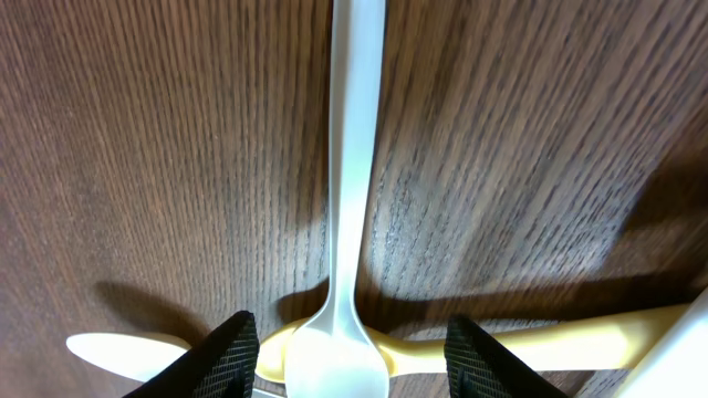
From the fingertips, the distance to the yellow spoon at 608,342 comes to 65 mm.
